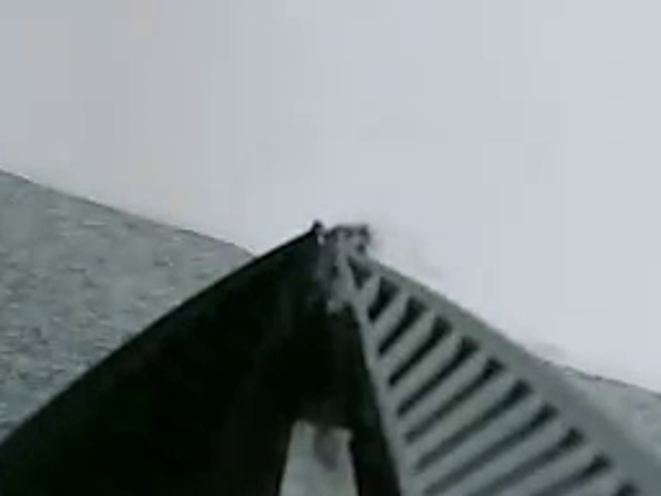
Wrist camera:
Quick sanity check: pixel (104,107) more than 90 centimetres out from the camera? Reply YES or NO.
NO

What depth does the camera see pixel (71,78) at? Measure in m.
0.47 metres

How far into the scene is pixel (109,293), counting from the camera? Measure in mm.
432 millimetres

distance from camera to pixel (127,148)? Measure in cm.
48 centimetres

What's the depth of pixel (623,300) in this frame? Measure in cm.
47 centimetres

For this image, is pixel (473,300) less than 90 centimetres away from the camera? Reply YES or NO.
YES

